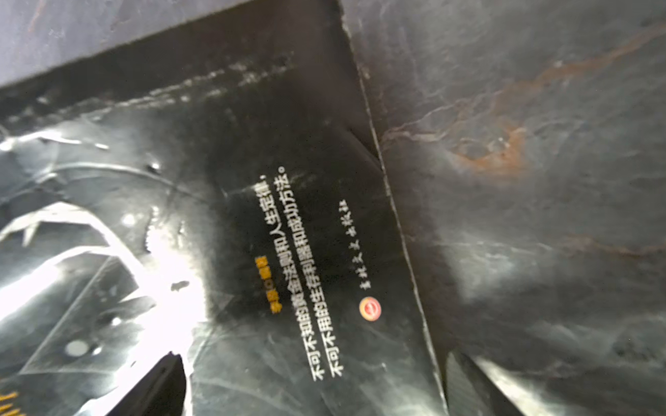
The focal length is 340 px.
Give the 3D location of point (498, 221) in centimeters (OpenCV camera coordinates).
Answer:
(4.6, 0.3, 9.9)

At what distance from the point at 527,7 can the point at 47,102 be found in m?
0.13

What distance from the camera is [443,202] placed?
10.7 cm

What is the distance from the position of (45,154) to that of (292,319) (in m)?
0.08

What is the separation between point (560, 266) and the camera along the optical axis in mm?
93

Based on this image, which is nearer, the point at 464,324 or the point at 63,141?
the point at 63,141

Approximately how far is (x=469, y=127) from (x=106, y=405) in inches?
5.37

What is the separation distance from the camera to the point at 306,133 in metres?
0.09

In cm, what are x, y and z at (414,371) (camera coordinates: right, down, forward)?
(2.3, 4.3, 10.3)

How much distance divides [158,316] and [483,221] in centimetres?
10.0

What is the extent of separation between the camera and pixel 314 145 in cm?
8.8

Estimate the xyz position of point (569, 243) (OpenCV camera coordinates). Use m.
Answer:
(0.059, 0.008, 0.091)

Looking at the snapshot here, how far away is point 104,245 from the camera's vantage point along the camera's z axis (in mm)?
98

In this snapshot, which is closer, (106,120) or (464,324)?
(106,120)

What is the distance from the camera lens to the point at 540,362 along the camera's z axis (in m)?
0.10

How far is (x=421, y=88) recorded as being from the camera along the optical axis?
104 mm

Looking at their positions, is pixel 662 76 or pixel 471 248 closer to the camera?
pixel 662 76

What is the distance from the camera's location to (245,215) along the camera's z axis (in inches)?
3.73

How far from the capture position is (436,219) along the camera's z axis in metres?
0.11

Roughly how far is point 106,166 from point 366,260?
0.07m
